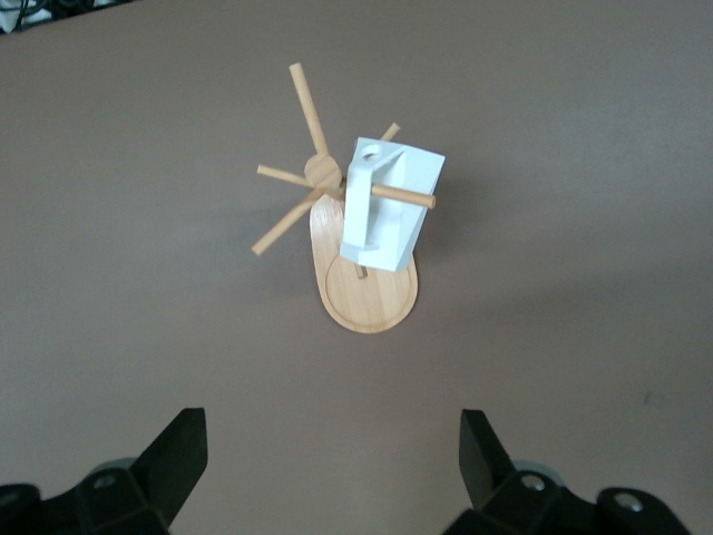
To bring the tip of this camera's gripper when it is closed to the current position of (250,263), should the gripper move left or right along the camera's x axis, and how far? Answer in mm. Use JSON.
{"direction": "left", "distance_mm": 147}

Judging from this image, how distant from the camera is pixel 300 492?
64.4 cm

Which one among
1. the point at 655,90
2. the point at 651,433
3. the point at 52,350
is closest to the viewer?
the point at 655,90

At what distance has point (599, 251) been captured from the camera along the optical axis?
1.918 feet

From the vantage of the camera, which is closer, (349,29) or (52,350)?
(349,29)

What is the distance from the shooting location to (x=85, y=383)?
64.9 cm

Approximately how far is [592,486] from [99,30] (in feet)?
3.120

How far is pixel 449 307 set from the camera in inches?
23.81

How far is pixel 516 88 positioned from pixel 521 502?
1.922 ft

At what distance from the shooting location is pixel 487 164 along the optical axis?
1.915 feet

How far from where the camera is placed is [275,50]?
588 millimetres

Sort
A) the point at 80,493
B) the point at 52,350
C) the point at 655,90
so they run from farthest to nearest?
the point at 52,350 > the point at 655,90 > the point at 80,493

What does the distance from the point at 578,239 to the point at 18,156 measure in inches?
31.69

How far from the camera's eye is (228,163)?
0.606 meters

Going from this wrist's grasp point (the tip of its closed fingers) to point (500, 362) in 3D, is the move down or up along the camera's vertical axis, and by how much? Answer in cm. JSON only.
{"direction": "down", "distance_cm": 6.5}

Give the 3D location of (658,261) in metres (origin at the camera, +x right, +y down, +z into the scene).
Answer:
(0.406, -0.015, 0.581)

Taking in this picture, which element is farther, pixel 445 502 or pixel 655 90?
pixel 445 502

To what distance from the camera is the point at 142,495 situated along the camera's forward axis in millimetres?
102

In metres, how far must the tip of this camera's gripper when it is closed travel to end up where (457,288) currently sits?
0.463

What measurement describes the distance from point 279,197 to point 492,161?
29.8cm

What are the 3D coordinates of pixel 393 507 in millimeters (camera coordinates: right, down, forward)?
(50, 349, 637)

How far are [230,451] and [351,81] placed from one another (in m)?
0.563

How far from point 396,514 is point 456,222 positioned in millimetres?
438

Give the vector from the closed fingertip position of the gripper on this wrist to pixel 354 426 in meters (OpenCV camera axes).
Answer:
(0.003, 0.163, 0.465)

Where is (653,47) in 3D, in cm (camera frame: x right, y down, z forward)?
(38.1, -29.2, 55.7)

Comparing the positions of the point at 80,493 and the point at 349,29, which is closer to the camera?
the point at 80,493

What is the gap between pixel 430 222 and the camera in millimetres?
596
